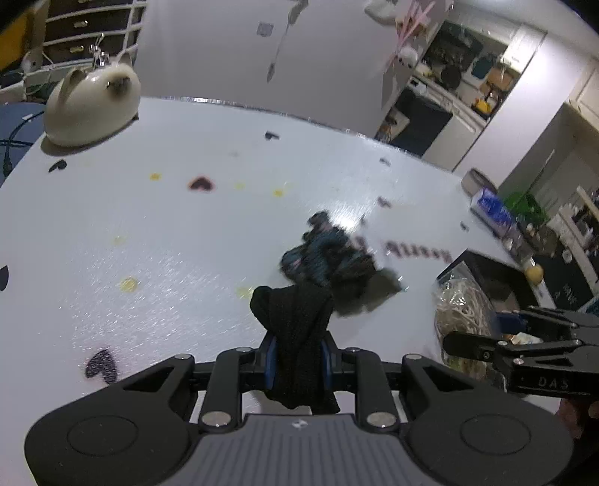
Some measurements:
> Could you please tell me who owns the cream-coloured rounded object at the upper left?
Sorry, the photo can't show that.
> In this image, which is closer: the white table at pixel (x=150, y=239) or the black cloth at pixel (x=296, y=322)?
black cloth
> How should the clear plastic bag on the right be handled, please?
Please grip it gently and lift it slowly, so the thin plastic doesn't tear.
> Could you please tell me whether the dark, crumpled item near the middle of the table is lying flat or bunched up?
It's bunched up.
